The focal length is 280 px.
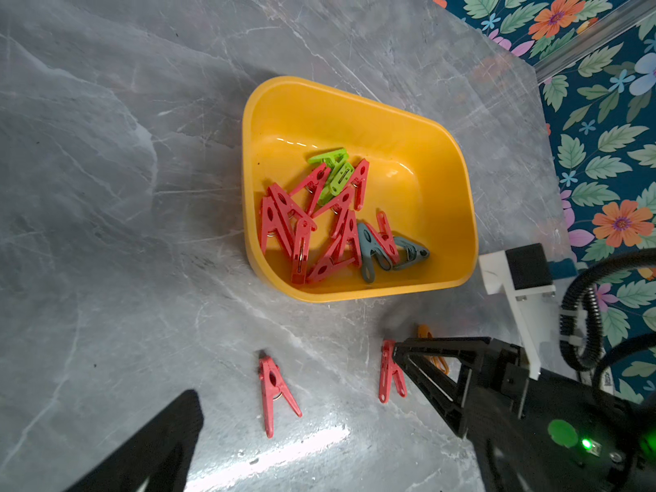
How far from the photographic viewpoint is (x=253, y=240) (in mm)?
178

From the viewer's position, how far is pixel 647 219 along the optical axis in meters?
0.503

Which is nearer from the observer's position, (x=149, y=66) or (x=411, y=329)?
(x=149, y=66)

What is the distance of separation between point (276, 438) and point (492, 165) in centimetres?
48.7

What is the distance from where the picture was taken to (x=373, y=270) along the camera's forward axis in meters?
0.279

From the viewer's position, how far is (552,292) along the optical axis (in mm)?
208

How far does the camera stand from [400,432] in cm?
28.0

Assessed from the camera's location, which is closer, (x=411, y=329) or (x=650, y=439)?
(x=650, y=439)

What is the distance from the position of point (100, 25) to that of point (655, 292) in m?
0.881

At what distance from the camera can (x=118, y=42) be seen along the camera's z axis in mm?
225

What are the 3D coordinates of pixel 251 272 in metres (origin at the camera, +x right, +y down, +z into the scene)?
(-0.065, 0.021, 0.239)

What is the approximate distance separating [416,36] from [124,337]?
507mm

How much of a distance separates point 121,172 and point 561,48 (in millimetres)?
865

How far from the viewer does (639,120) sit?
1.677 feet

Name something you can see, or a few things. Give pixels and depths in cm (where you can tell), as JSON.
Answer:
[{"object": "orange plastic clothespin", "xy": [427, 332]}, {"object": "box", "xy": [342, 99], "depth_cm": 23.7}]

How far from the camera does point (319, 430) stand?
0.242 m

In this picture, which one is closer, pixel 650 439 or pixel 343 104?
pixel 650 439

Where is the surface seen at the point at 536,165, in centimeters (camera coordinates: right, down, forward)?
(42.3, -15.2, 53.5)
